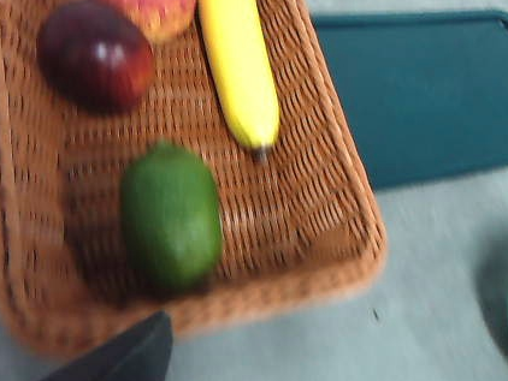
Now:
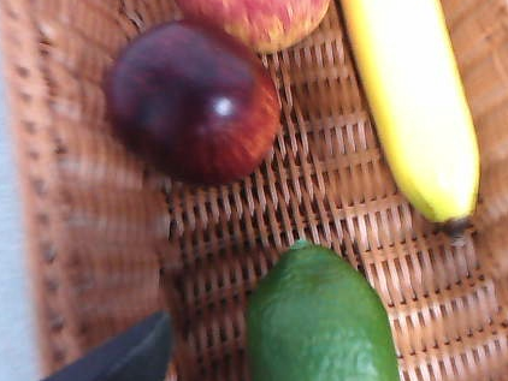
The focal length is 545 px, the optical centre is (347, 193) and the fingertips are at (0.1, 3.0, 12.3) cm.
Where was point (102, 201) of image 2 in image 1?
[27, 105]
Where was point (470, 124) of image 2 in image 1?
[274, 93]
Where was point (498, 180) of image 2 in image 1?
[291, 131]
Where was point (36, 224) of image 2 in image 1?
out of view
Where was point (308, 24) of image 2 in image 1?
[177, 24]
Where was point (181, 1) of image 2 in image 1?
out of view
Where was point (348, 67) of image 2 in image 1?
[202, 62]
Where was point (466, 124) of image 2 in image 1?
[272, 88]
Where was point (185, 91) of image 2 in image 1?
[97, 36]
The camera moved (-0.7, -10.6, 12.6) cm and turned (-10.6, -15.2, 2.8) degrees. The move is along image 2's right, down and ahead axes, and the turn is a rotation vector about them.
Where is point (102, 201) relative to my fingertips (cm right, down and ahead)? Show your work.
Same point in image 1: (27, 105)
Lens distortion: small
Without the rotation = (27, 105) rotated by (10.6, 15.2, -2.8) degrees = (184, 24)
Disparity in y = 24 - 201 = -177 px
Pixels from centre = 24 - 193 = -169 px
Depth = (focal length * move down - pixels from centre * move ahead) / disparity = (545 * (-10.6) - (-169) * 12.6) / (-177) = (-5777 - (-2129.4)) / (-177) = -3647.6 / (-177) = 20.6 cm
Right of the camera = (x - centre x) * depth / focal length = (102 - 347) * 20.6 / 545 = -9.3 cm
Down from the camera = (y - centre y) * depth / focal length = (201 - 193) * 20.6 / 545 = 0.3 cm
From the fingertips = (right, down, depth) - fingertips = (-9.3, 0.3, 20.6) - (0.1, 3.0, 12.3) = (-9.4, -2.7, 8.3) cm
Would the fingertips close on that exact spot? no
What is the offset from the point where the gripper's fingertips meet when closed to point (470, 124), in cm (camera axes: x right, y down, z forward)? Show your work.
Same point in image 1: (274, 93)
Lens distortion: small
Without the rotation = (274, 93) rotated by (10.6, 15.2, -2.8) degrees = (412, -16)
Disparity in y = -16 - 124 = -140 px
Pixels from centre = -16 - 193 = -209 px
Depth = (focal length * move down - pixels from centre * move ahead) / disparity = (545 * (-10.6) - (-209) * 12.6) / (-140) = (-5777 - (-2633.4)) / (-140) = -3143.6 / (-140) = 22.5 cm
Right of the camera = (x - centre x) * depth / focal length = (470 - 347) * 22.5 / 545 = 5.1 cm
Down from the camera = (y - centre y) * depth / focal length = (124 - 193) * 22.5 / 545 = -2.8 cm
From the fingertips = (right, down, depth) - fingertips = (5.1, -2.8, 22.5) - (0.1, 3.0, 12.3) = (5.0, -5.8, 10.2) cm
Would the fingertips close on that exact spot? no
